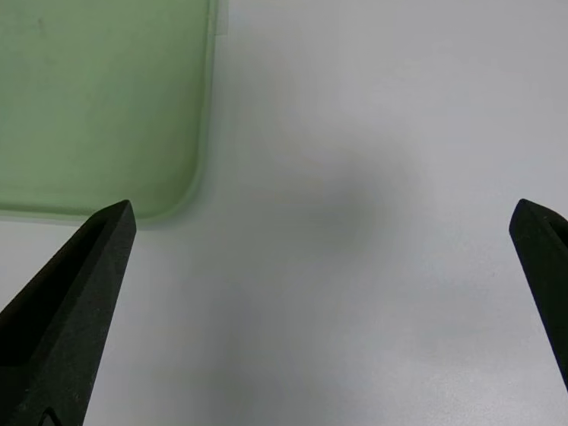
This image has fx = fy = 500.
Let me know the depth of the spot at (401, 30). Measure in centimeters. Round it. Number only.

27

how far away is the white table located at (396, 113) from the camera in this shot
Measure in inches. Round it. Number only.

10

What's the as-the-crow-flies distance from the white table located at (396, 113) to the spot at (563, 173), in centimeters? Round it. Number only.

9

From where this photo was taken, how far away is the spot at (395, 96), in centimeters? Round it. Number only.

26

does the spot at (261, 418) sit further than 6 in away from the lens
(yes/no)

yes

